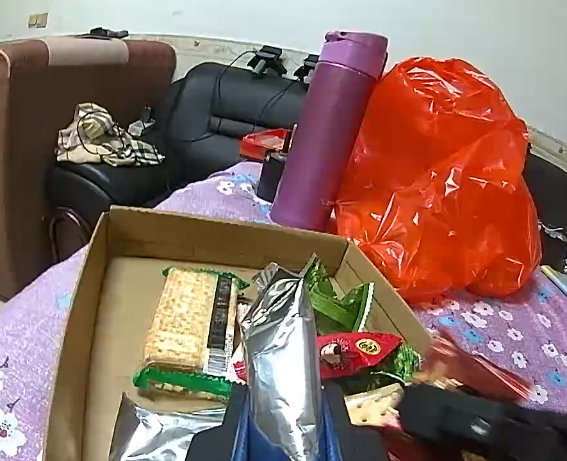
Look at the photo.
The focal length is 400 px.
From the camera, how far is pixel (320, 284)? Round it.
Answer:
26 cm
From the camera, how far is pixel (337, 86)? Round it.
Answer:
37 cm
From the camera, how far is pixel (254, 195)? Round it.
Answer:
48 cm
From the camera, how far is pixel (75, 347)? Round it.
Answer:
17 cm
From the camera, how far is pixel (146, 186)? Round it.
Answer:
128 cm
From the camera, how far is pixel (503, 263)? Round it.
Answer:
36 cm
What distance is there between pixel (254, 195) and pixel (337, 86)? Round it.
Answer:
17 cm
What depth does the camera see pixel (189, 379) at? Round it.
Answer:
18 cm
